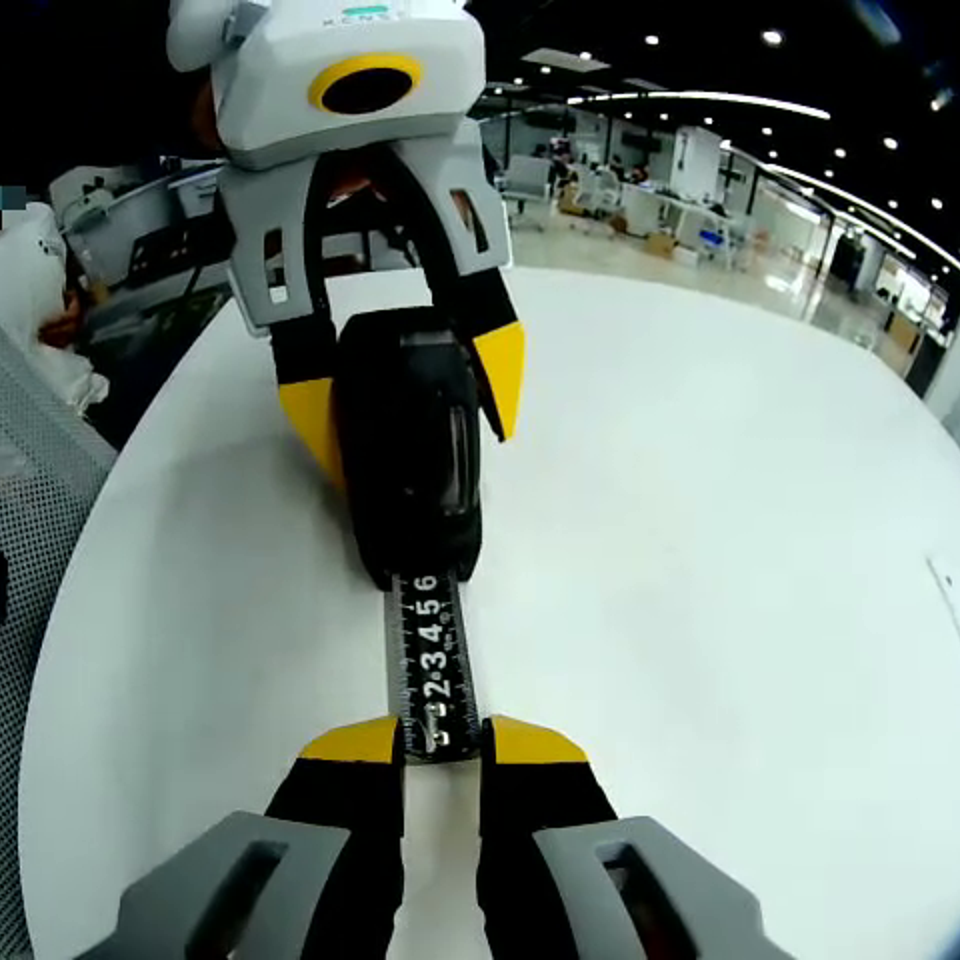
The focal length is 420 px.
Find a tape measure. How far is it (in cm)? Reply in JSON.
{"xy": [433, 685], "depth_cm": 12.5}
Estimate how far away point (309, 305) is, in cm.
13.3
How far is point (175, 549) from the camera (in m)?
0.170
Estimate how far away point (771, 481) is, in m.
0.195
